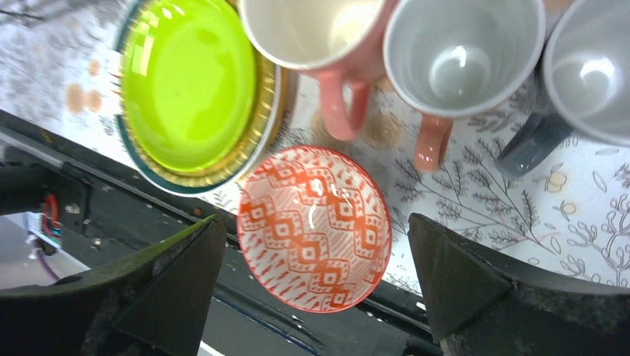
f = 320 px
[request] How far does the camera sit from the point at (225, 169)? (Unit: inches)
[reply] 10.4 in
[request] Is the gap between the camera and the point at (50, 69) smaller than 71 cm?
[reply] yes
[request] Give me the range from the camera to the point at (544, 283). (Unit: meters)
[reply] 0.067 m
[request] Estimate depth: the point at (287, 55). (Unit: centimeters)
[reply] 18.1 cm
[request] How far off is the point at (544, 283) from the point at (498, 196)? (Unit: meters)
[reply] 0.173 m
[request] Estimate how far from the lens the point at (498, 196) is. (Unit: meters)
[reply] 0.221 m
